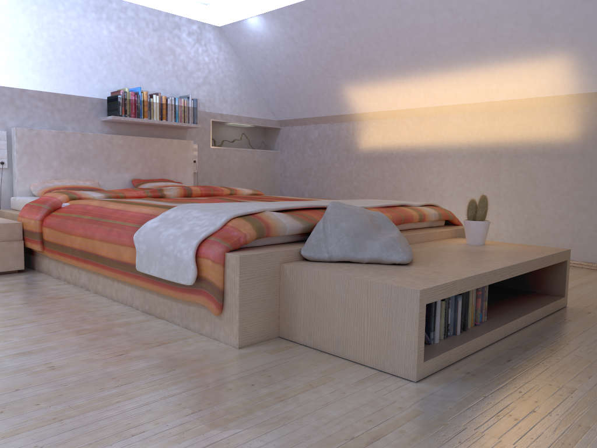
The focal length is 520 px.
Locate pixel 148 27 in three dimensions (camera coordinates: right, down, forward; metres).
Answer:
(-1.41, -1.84, 4.85)

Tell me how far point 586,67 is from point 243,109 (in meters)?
3.37

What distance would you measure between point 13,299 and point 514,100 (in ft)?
12.5

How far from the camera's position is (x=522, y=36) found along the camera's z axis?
12.3 feet

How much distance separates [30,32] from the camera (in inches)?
163

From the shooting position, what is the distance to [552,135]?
4.05m

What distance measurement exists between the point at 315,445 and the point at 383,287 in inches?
24.5

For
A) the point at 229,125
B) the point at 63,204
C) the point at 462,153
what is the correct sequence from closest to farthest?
the point at 63,204, the point at 462,153, the point at 229,125

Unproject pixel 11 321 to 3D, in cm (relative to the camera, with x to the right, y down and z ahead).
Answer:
(-126, 43, 227)

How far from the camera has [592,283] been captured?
3.36 meters

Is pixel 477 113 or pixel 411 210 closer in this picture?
pixel 411 210

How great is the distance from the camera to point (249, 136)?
6.22 m

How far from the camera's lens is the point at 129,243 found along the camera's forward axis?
244 centimetres

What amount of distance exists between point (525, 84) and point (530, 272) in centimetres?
188

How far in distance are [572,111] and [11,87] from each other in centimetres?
435

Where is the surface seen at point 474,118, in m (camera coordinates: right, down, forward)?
(1.53, -0.92, 4.49)

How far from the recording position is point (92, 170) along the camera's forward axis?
14.7 feet

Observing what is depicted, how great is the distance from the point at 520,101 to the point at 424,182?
109cm

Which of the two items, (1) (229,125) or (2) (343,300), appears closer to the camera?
(2) (343,300)

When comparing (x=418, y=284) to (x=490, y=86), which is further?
(x=490, y=86)

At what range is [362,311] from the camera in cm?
181

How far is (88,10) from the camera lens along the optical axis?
4.45 meters

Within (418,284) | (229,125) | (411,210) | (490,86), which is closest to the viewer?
(418,284)
